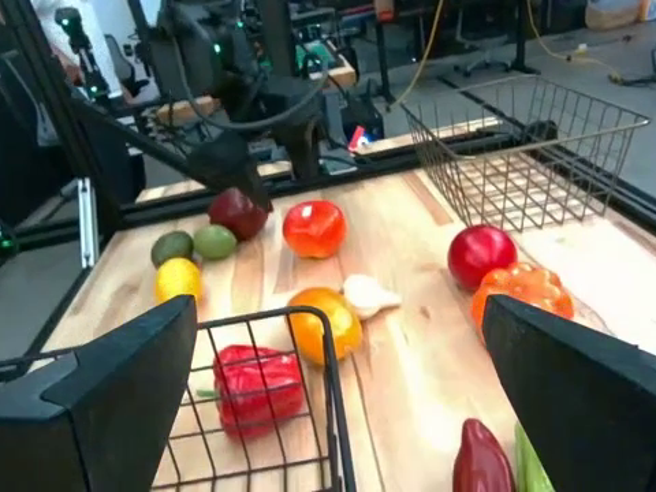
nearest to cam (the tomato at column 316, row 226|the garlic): The garlic.
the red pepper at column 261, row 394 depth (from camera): 338 mm.
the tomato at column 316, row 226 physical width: 80 mm.
